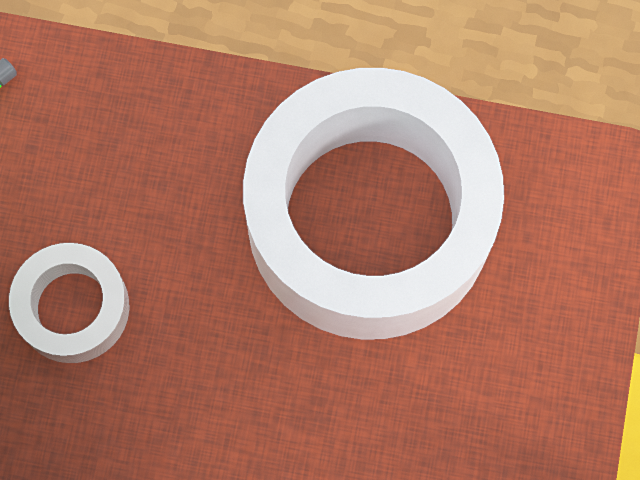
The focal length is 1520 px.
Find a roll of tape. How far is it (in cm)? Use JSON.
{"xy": [403, 125], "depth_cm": 67.7}
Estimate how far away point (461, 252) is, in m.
0.64
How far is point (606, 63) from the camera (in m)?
1.53
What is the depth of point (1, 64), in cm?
70.5
